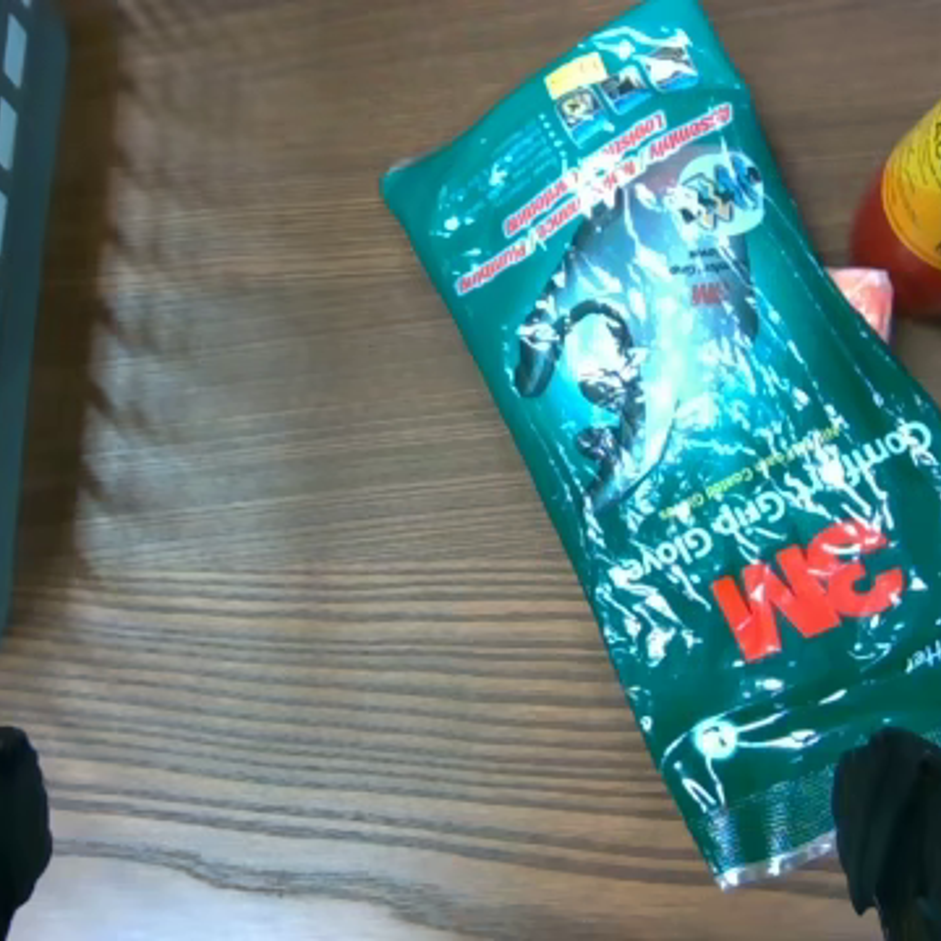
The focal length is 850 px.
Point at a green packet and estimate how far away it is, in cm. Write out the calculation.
Location: (827, 592)
Endpoints: (581, 579), (901, 370)
Span in pixels = sqrt((901 - 581)^2 + (579 - 370)^2) = 382 px
True span: about 12.6 cm
Distance from the camera = focal length * true span / span in pixels = 850 * 12.6 / 382 = 28.0 cm
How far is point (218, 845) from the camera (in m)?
0.329
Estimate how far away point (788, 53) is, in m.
0.347
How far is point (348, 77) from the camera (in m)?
0.373
